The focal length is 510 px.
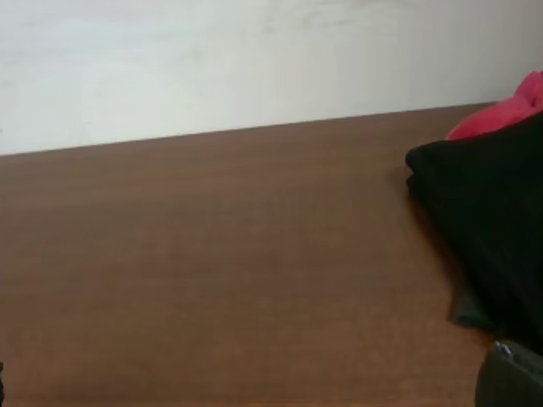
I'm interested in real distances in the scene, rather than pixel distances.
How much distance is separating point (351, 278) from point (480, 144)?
0.178m

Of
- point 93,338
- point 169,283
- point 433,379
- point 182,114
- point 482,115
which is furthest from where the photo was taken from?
point 182,114

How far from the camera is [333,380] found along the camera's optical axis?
1.001ft

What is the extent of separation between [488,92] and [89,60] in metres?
0.472

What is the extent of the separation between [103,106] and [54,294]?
0.954ft

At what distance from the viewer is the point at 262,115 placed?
2.048ft

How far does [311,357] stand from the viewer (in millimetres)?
323

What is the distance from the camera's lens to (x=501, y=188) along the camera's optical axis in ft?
1.322

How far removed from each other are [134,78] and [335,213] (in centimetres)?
30.6

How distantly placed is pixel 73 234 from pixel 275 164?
0.708 feet

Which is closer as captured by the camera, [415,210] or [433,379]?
[433,379]

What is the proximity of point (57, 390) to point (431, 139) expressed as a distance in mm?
428

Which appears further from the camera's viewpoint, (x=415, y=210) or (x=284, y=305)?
(x=415, y=210)

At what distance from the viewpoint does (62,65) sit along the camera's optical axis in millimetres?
588

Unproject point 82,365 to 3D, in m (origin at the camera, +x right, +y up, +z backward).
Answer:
(-0.124, -0.106, -0.334)

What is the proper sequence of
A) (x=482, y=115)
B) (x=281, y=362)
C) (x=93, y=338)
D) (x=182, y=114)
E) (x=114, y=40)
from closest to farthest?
(x=281, y=362) → (x=93, y=338) → (x=482, y=115) → (x=114, y=40) → (x=182, y=114)

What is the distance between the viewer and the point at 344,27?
569 mm

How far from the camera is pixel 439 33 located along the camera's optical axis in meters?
0.574

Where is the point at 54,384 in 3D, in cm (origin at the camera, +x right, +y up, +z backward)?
(-13.8, -11.5, -32.2)

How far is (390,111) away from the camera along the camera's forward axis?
2.043 ft

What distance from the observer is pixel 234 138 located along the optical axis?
2.017 ft

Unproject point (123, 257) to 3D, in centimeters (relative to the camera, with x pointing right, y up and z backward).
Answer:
(-12.6, -4.6, -43.2)

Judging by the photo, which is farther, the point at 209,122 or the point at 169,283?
the point at 209,122
